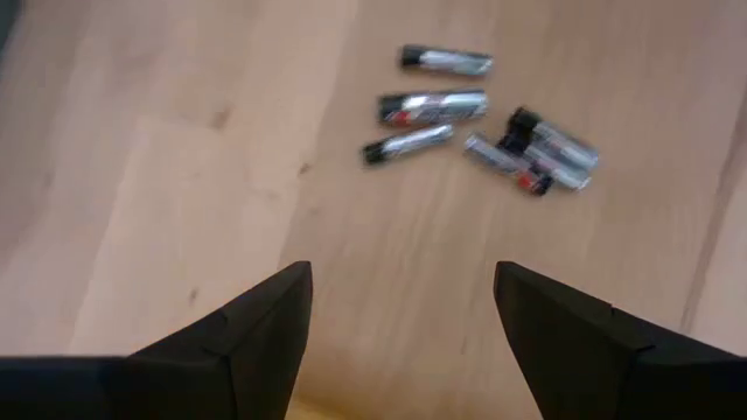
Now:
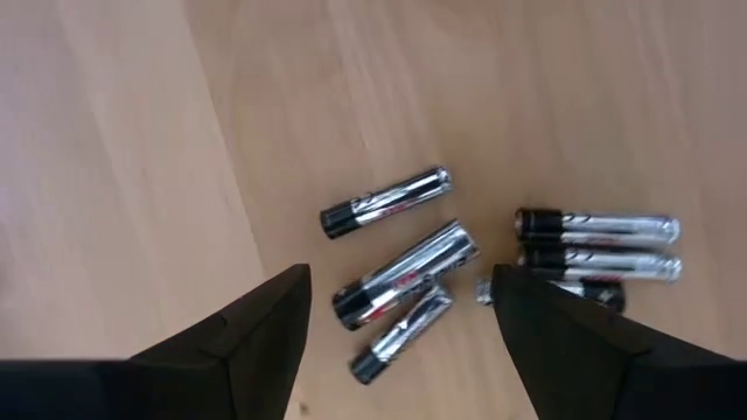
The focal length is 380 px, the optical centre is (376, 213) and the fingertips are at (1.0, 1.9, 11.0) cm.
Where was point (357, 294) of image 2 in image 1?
[397, 102]
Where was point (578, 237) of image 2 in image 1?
[542, 135]
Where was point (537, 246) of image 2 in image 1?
[516, 131]
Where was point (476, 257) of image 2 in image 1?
[481, 116]
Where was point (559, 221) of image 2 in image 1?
[536, 121]
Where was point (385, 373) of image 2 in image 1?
[379, 170]
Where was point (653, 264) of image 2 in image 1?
[573, 173]
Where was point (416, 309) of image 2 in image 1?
[426, 131]
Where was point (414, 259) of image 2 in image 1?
[446, 95]
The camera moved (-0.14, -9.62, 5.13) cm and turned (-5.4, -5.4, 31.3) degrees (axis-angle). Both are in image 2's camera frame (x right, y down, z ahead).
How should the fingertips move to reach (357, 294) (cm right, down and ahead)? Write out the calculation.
Match in image 1: (397, 102)
Lens distortion: small
Corrected for the turn = (397, 102) rotated by (5.4, 5.4, -31.3) degrees = (360, 59)
Disparity in y = 59 - 294 = -235 px
Pixels from centre = 59 - 213 = -154 px
Depth = (focal length * move down - pixels from centre * move ahead) / disparity = (380 * (-9.62) - (-154) * 5.13) / (-235) = (-3655.6 - (-790.02)) / (-235) = -2865.58 / (-235) = 12.2 cm
Right of the camera = (x - centre x) * depth / focal length = (357 - 376) * 12.2 / 380 = -0.6 cm
Down from the camera = (y - centre y) * depth / focal length = (294 - 213) * 12.2 / 380 = 2.6 cm
From the fingertips = (right, down, depth) - fingertips = (-0.6, 2.6, 12.2) - (1.0, 1.9, 11.0) = (-1.6, 0.7, 1.2) cm
Would the fingertips close on that exact spot? maybe
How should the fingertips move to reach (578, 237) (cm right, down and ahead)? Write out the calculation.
Match in image 1: (542, 135)
Lens distortion: small
Corrected for the turn = (542, 135) rotated by (5.4, 5.4, -31.3) degrees = (511, 3)
Disparity in y = 3 - 237 = -234 px
Pixels from centre = 3 - 213 = -210 px
Depth = (focal length * move down - pixels from centre * move ahead) / disparity = (380 * (-9.62) - (-210) * 5.13) / (-234) = (-3655.6 - (-1077.3)) / (-234) = -2578.3 / (-234) = 11.0 cm
Right of the camera = (x - centre x) * depth / focal length = (578 - 376) * 11.0 / 380 = 5.8 cm
Down from the camera = (y - centre y) * depth / focal length = (237 - 213) * 11.0 / 380 = 0.7 cm
From the fingertips = (right, down, depth) - fingertips = (5.8, 0.7, 11.0) - (1.0, 1.9, 11.0) = (4.8, -1.2, 0.0) cm
Would the fingertips close on that exact spot? maybe
